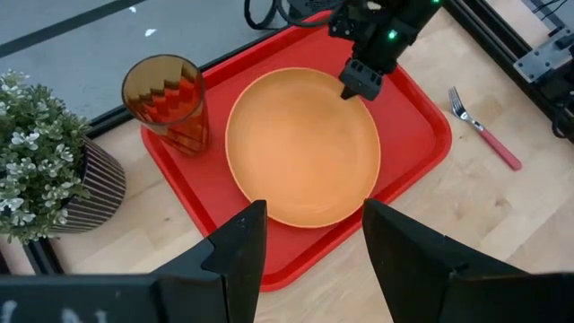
Question: If the picture loses rows of pixels from its top, does the potted plant at (x=63, y=179) outlast the amber cup at (x=164, y=85)?
Answer: Yes.

Question: Moving a pointer leftward across the image, is the potted plant at (x=63, y=179) reached after the amber cup at (x=164, y=85)?
Answer: Yes.

Question: If things can only be pushed rightward in the camera's view, which of the amber cup at (x=164, y=85) or the potted plant at (x=63, y=179) should be pushed to widen the gap between them?
Answer: The amber cup.

